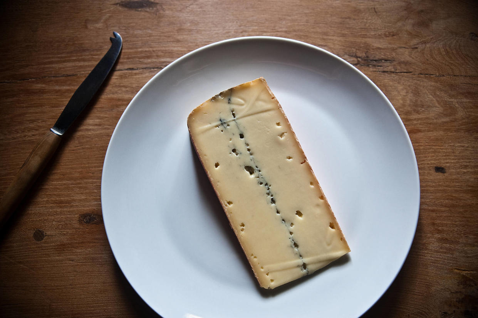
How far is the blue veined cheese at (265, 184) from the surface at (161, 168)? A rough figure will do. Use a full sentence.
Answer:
Taking depth into account, the blue veined cheese at (265, 184) and the surface at (161, 168) are 8 cm apart.
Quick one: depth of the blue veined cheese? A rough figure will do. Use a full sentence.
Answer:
By my estimate, the blue veined cheese is 25 cm from the camera.
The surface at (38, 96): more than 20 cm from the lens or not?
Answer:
Yes.
